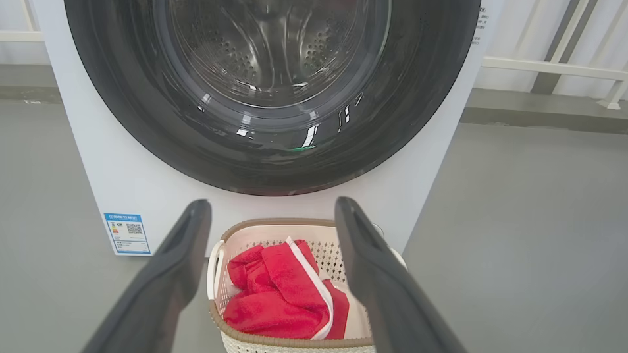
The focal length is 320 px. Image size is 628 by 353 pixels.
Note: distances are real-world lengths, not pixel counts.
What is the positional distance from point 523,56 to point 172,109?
1.65 metres

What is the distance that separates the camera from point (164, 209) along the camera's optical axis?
0.56 m

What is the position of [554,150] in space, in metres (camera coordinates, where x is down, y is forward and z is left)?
(-0.101, 1.356, -0.939)

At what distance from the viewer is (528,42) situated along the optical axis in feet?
4.85

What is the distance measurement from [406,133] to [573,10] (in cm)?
157.0

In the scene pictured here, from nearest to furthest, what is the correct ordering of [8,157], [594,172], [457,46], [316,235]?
[457,46] < [316,235] < [8,157] < [594,172]

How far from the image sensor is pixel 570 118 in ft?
5.07

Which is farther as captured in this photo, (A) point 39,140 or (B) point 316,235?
(A) point 39,140

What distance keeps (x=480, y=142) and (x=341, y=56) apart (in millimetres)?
1056

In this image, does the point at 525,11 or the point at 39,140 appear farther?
the point at 525,11

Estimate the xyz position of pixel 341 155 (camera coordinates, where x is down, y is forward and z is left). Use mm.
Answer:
(-31, 495, -42)

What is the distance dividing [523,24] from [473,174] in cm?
85.6

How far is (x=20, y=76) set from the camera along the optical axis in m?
1.14

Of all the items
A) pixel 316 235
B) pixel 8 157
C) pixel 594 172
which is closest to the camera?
pixel 316 235

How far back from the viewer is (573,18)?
1.50 metres

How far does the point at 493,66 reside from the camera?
152.5 cm

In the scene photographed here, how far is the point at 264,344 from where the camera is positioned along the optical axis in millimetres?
402

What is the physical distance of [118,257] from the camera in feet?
2.11

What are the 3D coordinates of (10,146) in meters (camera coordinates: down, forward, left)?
(-0.098, 0.908, 0.977)

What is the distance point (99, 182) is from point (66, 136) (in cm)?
68.4

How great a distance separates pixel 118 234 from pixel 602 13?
2096 mm

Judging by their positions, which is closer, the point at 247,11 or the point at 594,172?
the point at 247,11

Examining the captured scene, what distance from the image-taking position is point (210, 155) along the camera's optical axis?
470mm
